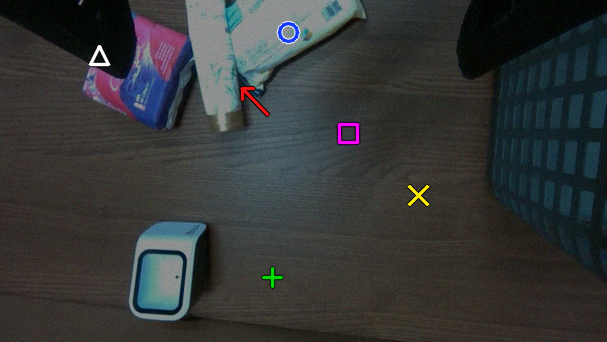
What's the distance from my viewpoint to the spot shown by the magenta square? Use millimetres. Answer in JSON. {"estimate_mm": 447}
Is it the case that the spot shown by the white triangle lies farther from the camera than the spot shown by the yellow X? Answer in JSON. {"estimate": false}
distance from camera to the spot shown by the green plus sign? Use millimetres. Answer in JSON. {"estimate_mm": 488}
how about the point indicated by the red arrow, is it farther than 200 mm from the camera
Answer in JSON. {"estimate": true}
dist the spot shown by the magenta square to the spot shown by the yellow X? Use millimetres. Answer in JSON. {"estimate_mm": 136}
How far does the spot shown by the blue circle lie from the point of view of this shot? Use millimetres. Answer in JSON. {"estimate_mm": 397}
